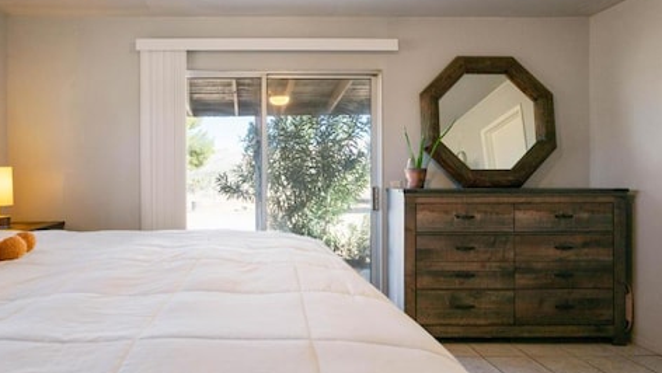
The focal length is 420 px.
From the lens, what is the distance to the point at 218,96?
3.31 meters

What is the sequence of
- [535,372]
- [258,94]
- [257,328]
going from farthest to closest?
1. [258,94]
2. [535,372]
3. [257,328]

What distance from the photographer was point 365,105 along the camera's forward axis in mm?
3473

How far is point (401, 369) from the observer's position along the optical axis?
725mm

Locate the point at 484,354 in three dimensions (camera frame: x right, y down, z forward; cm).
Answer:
(97, 108, 289)

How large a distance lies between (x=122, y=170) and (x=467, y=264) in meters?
2.66

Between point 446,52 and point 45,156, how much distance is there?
3.29 meters

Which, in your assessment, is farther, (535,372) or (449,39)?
(449,39)

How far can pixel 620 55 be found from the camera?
3.25 meters

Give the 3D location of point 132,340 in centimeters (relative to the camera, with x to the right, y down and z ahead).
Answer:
(-37, 28, 75)

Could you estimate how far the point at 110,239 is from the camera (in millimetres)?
1941

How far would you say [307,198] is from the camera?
3.45m

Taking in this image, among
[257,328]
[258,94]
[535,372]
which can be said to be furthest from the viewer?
[258,94]

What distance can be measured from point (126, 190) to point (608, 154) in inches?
146

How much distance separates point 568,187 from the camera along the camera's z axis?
11.6ft

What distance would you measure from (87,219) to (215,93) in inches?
56.1

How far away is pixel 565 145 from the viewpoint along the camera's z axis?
3.55 m

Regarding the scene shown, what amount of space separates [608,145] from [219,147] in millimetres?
2994

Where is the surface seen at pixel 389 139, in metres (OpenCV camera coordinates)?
(0.45, -0.38, 3.40)

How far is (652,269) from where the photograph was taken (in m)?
3.10

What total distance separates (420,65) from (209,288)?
2.80 metres

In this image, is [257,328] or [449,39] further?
[449,39]
